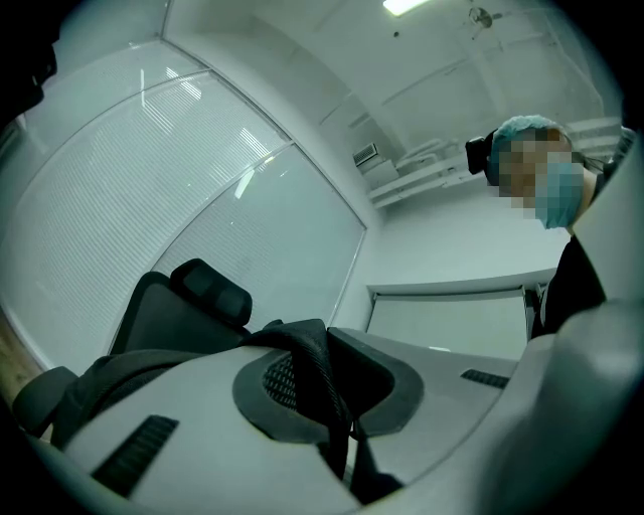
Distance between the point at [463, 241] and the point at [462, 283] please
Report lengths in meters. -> 0.40
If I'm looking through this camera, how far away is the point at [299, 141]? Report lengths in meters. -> 1.21
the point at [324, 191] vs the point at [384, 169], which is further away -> point at [384, 169]
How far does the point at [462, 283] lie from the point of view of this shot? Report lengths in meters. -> 0.89
